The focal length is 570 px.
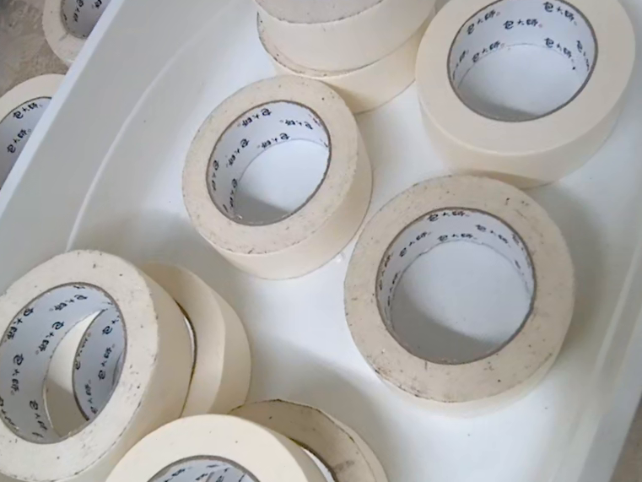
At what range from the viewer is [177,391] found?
29.6 centimetres

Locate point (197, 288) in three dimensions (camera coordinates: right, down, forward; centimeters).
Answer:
(-7.1, 2.7, 33.2)

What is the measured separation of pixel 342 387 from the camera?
1.053 feet

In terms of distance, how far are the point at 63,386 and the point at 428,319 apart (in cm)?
21.7

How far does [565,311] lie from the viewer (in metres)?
0.27

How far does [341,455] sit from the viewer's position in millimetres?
269

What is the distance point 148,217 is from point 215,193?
63mm

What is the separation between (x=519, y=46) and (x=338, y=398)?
23.8 centimetres

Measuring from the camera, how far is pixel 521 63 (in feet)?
1.23

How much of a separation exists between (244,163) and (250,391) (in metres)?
0.15

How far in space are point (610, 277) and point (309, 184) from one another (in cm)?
18.9

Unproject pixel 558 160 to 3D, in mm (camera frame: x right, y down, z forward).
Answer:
(131, -39, 317)

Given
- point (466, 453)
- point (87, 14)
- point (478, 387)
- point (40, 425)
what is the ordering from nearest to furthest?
point (478, 387)
point (466, 453)
point (40, 425)
point (87, 14)

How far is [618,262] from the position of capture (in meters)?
0.30

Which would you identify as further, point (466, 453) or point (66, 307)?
point (66, 307)

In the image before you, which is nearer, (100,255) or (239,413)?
(239,413)

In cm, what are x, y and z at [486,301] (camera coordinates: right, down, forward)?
(9.4, 3.3, 31.8)

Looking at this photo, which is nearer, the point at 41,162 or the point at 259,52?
the point at 41,162

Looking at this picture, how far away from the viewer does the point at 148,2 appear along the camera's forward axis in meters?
0.38

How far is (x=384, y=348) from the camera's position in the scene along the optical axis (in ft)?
0.94

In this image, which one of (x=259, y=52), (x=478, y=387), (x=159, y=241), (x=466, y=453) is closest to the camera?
(x=478, y=387)

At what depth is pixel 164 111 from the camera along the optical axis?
0.40m

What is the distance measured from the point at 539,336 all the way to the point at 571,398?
40 millimetres
